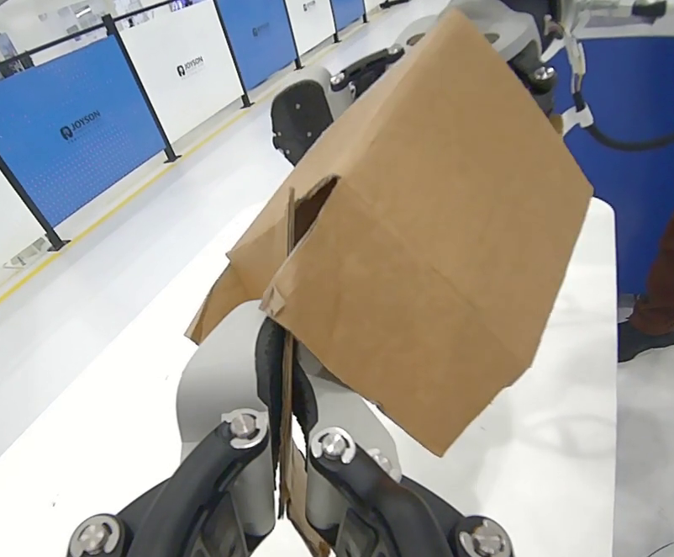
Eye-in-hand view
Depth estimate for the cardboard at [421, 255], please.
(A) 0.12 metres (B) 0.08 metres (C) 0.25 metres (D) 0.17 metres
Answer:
A
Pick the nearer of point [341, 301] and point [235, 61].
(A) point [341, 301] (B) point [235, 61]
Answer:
A
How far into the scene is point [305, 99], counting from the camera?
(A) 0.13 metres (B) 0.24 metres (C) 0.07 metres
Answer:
B
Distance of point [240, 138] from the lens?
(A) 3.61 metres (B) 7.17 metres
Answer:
A
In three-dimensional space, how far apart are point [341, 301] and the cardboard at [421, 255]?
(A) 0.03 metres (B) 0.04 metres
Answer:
A
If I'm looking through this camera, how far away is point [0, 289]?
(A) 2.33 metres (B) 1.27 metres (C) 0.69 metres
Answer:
A
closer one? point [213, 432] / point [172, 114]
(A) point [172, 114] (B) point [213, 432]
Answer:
B
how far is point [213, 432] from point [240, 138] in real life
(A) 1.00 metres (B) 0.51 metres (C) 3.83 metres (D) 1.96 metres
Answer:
C
